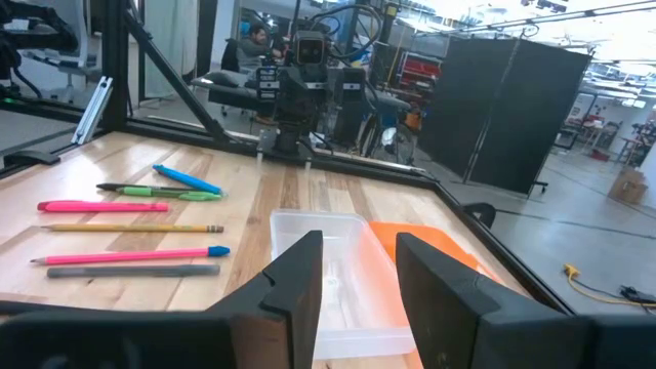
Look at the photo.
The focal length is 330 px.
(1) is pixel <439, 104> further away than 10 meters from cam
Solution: no
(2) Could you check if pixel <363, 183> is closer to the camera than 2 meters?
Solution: yes
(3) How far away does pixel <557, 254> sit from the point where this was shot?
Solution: 2.82 meters
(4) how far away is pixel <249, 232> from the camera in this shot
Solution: 0.45 meters
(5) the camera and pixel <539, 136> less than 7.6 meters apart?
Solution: yes
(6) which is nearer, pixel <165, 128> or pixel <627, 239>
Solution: pixel <165, 128>
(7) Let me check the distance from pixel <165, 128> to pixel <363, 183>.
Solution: 0.46 meters
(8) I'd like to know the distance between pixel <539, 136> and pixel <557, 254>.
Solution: 1.63 meters
